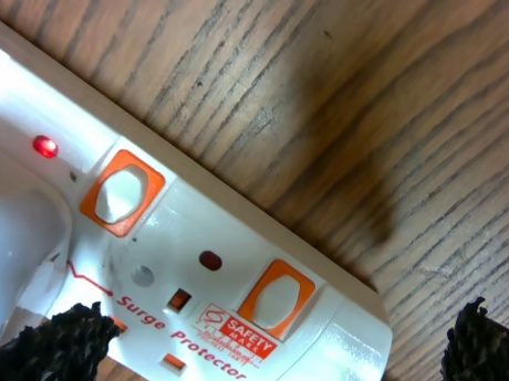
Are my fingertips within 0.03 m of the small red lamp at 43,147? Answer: Nope.
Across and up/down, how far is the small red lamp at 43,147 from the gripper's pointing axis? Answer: Left 64 mm, up 43 mm.
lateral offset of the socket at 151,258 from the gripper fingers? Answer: Left 38 mm.
